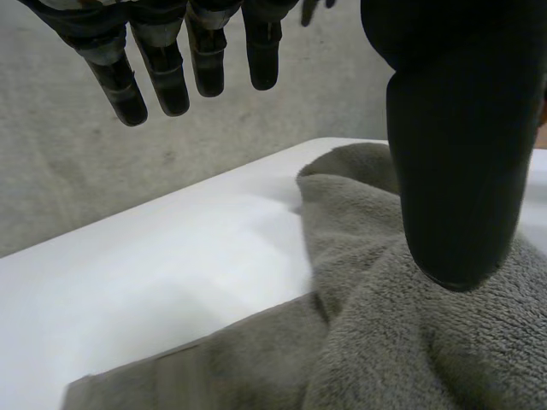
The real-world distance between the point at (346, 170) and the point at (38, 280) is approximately 419 mm.
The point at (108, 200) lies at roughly 621 mm from the camera.
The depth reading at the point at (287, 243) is 403 mm.
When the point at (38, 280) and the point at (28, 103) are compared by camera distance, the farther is the point at (28, 103).
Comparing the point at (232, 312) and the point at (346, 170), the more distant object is the point at (346, 170).
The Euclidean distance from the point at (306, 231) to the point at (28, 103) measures 477 mm.
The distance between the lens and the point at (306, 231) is 391 mm.
